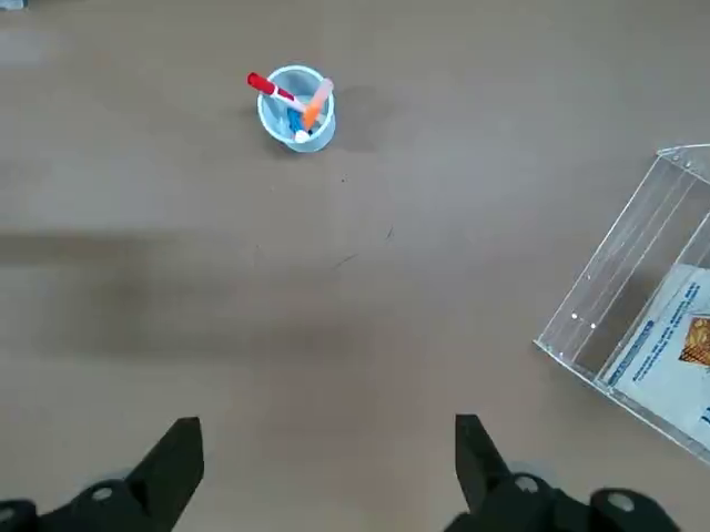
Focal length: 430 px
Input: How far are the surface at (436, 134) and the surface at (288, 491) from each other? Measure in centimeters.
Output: Taking depth into account, the surface at (436, 134) and the surface at (288, 491) are 58.0 centimeters apart.
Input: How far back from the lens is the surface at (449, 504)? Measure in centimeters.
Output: In camera coordinates, the surface at (449, 504) has a depth of 65.4 centimeters.
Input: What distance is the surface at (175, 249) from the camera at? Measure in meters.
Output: In camera coordinates, the surface at (175, 249) has a depth of 0.632 meters.
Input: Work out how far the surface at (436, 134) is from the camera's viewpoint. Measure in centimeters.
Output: The z-distance from the camera to the surface at (436, 134) is 59.5 centimeters.
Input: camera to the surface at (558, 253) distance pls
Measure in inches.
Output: The distance from the camera to the surface at (558, 253) is 23.8 inches.
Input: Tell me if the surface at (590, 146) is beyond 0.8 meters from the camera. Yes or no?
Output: No
